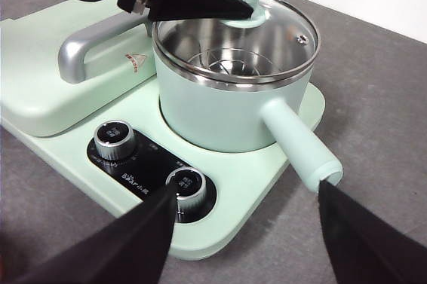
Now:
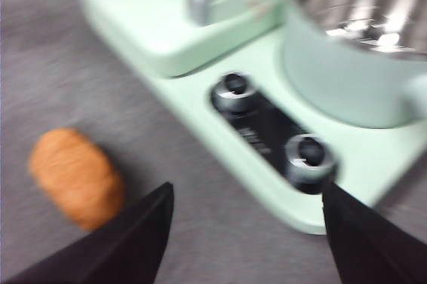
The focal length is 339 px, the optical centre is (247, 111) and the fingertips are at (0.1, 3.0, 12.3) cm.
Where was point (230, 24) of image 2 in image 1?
[105, 77]
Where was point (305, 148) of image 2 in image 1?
[182, 181]
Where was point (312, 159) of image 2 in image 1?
[189, 190]
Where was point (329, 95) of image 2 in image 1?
[199, 129]
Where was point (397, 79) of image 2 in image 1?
[250, 105]
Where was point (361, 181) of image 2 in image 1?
[235, 201]
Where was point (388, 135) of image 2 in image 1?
[255, 156]
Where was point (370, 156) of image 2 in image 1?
[241, 177]
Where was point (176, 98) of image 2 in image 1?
[56, 155]
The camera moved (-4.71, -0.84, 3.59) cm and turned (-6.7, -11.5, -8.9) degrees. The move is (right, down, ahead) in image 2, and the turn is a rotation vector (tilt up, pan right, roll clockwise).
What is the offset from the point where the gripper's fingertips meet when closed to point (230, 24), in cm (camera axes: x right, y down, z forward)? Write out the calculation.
Same point in image 1: (105, 77)
Lens distortion: small
Corrected for the turn = (105, 77) rotated by (6.7, 11.5, 8.9) degrees = (187, 24)
Shift in x = 187 - 230 = -43 px
Pixels from centre = 187 - 247 = -60 px
Depth = (focal length * move right - pixels from centre * move ahead) / shift = (339 * (-4.71) - (-60) * 3.59) / (-43) = (-1596.69 - (-215.4)) / (-43) = -1381.29 / (-43) = 32.1 cm
Right of the camera = (x - centre x) * depth / focal length = (230 - 247) * 32.1 / 339 = -1.6 cm
Down from the camera = (y - centre y) * depth / focal length = (24 - 111) * 32.1 / 339 = -8.2 cm
From the fingertips = (right, down, depth) - fingertips = (-1.6, -8.2, 32.1) - (0.1, 3.0, 12.3) = (-1.7, -11.2, 19.8) cm
Is that point where the fingertips would close? no
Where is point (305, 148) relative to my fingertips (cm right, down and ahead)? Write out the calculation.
Same point in image 1: (182, 181)
Lens distortion: small
Corrected for the turn = (182, 181) rotated by (6.7, 11.5, 8.9) degrees = (244, 134)
Shift in x = 244 - 305 = -61 px
Pixels from centre = 244 - 247 = -3 px
Depth = (focal length * move right - pixels from centre * move ahead) / shift = (339 * (-4.71) - (-3) * 3.59) / (-61) = (-1596.69 - (-10.77)) / (-61) = -1585.92 / (-61) = 26.0 cm
Right of the camera = (x - centre x) * depth / focal length = (305 - 247) * 26.0 / 339 = 4.4 cm
Down from the camera = (y - centre y) * depth / focal length = (148 - 111) * 26.0 / 339 = 2.8 cm
From the fingertips = (right, down, depth) - fingertips = (4.4, 2.8, 26.0) - (0.1, 3.0, 12.3) = (4.3, -0.2, 13.7) cm
Is that point where the fingertips would close? no
